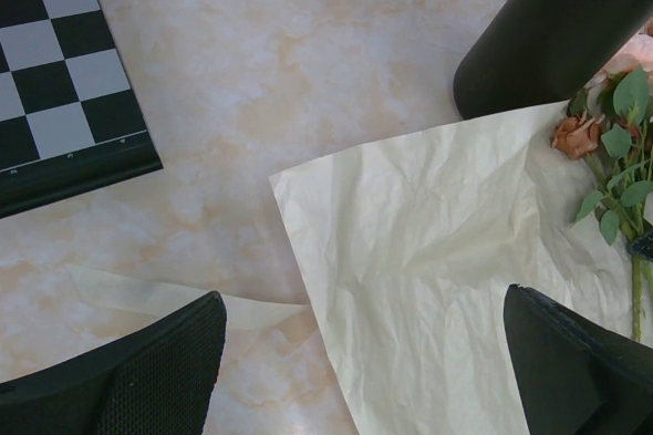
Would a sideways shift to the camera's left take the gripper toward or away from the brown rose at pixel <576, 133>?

away from

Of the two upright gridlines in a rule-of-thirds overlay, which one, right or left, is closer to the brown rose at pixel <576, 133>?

right

